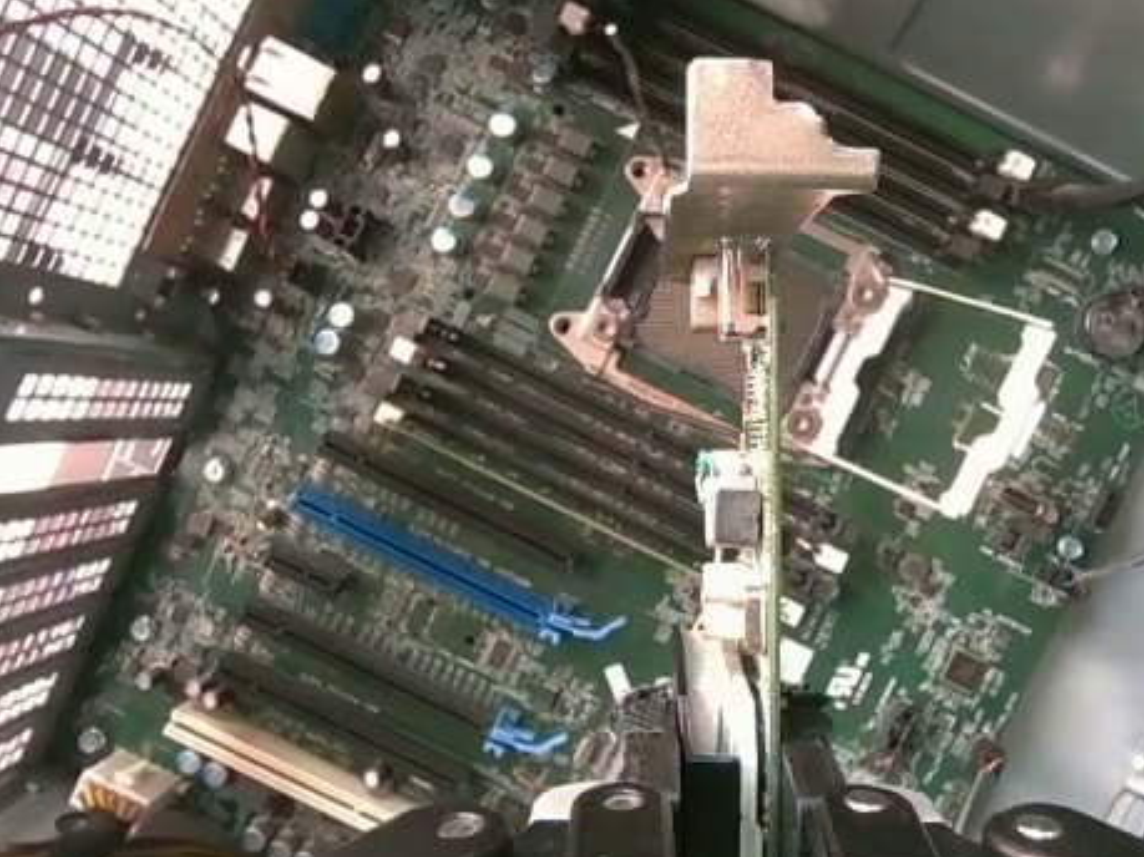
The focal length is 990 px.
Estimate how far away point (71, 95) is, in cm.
23.0
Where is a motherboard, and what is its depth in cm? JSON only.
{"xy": [405, 594], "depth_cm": 32.4}
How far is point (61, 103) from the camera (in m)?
0.228
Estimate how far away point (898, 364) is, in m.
0.321
